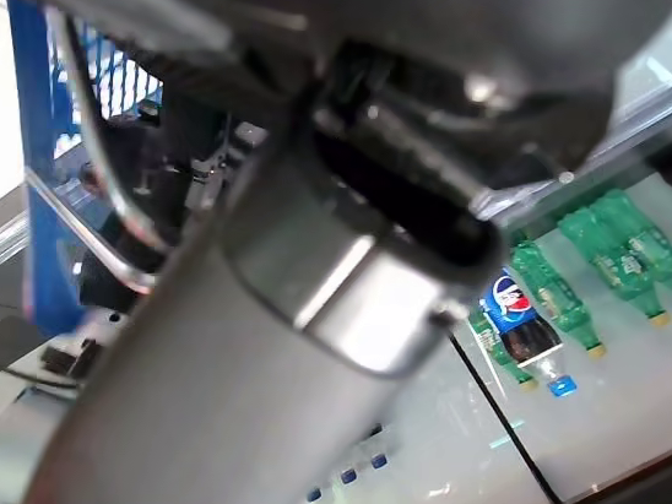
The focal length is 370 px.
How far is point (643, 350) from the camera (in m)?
0.602
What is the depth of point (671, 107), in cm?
43.6
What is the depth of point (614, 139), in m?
0.446
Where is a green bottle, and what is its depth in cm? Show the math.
Position in the image: (629, 225)
Opposite edges: (641, 260), (665, 238)
Apparent size = √((665 − 641)² + (260 − 238)²) = 33 px
Real size ≈ 4.9 cm
Distance from the camera = focal length × real size ÷ apparent size = 370 × 4.9 ÷ 33 = 54.9 cm
